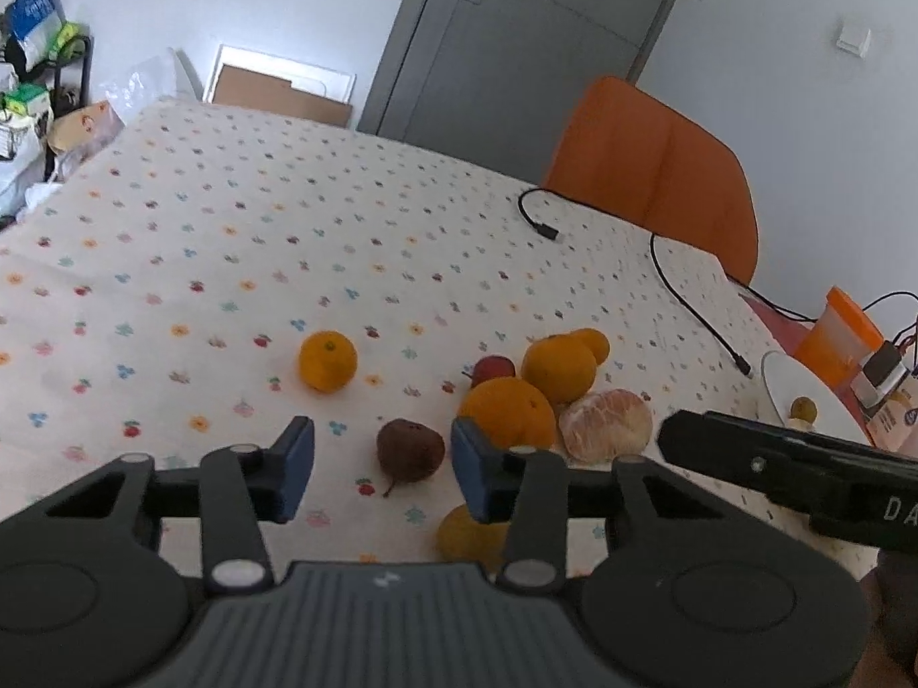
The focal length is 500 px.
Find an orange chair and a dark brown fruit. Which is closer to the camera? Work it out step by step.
Orange chair: at (652, 177), depth ≈ 73.4 cm
Dark brown fruit: at (409, 453), depth ≈ 17.9 cm
Comparison: 17.9 < 73.4
Answer: dark brown fruit
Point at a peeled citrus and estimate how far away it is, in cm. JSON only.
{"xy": [607, 423], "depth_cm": 22.9}
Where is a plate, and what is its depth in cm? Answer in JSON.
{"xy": [793, 392], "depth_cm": 33.6}
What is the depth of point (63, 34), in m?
1.17
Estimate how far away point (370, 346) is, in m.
0.24
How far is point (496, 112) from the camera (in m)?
1.61
